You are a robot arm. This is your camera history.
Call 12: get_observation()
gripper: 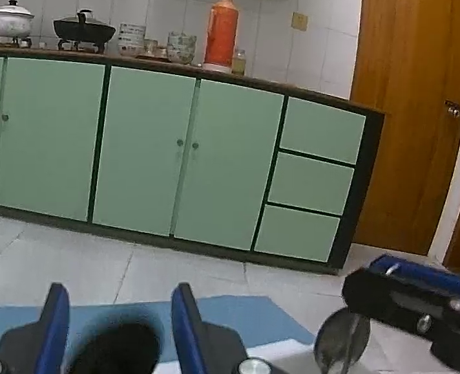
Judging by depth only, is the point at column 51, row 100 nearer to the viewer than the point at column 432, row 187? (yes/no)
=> yes
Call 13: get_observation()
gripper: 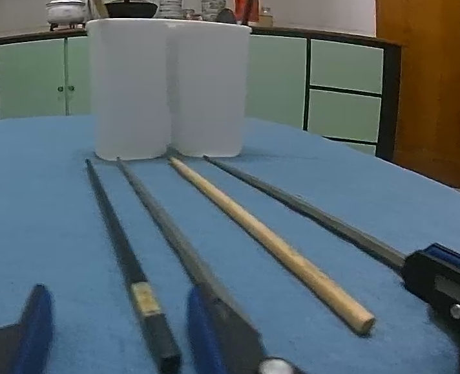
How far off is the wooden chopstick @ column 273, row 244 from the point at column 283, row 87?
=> 1.73 m
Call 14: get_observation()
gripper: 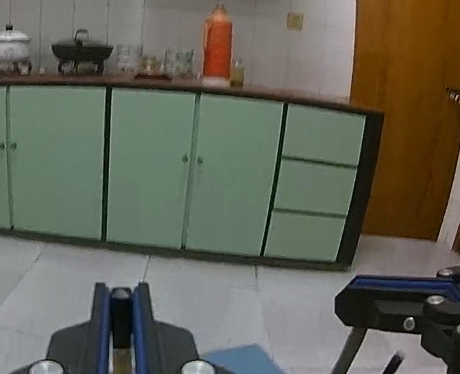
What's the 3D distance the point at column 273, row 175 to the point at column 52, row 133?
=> 0.98 m
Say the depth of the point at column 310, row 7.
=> 2.04 m
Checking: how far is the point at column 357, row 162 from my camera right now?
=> 1.73 m
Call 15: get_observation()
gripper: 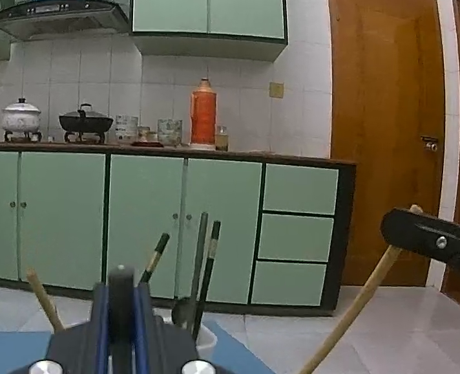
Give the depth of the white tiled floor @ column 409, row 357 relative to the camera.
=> 1.58 m
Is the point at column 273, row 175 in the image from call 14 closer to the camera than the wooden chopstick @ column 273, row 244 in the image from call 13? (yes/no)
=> no
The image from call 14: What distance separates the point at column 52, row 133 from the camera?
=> 1.59 m
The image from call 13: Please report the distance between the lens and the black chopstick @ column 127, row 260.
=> 0.16 m
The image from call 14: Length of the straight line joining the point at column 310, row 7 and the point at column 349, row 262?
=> 1.35 m
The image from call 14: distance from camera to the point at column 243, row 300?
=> 1.57 m
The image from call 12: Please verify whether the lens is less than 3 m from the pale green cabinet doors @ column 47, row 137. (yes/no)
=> yes
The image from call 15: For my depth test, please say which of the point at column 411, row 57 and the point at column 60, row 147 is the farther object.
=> the point at column 411, row 57
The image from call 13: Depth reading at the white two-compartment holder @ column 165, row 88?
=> 0.34 m
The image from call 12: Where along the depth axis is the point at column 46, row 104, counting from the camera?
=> 1.53 m
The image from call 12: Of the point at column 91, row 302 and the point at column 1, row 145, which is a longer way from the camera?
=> the point at column 1, row 145
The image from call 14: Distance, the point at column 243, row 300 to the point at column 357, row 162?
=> 0.78 m
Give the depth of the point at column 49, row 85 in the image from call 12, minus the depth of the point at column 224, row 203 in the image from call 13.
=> 1.27 m
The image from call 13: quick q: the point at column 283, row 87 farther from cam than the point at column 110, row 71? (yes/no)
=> yes
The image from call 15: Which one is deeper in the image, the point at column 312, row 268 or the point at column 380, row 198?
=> the point at column 380, row 198
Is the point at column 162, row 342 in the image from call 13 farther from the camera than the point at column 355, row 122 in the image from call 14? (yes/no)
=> no
